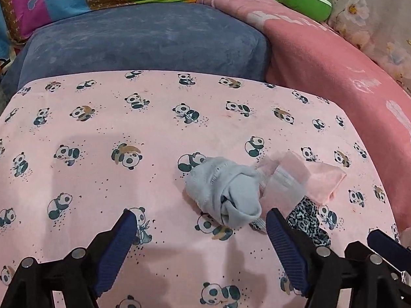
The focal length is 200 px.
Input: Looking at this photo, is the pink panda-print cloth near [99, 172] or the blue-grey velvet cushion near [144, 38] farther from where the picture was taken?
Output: Of the pink panda-print cloth near [99, 172] and the blue-grey velvet cushion near [144, 38], the one with the larger depth is the blue-grey velvet cushion.
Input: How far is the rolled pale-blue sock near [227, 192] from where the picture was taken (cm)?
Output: Relative to the camera, the rolled pale-blue sock near [227, 192] sits at a depth of 15.1cm.
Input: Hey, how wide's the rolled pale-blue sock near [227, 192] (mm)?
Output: A gripper closing on the rolled pale-blue sock near [227, 192] needs an opening of about 64mm.
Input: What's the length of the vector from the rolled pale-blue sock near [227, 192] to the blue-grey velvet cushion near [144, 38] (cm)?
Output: The real-world distance between the rolled pale-blue sock near [227, 192] and the blue-grey velvet cushion near [144, 38] is approximately 40.5cm.
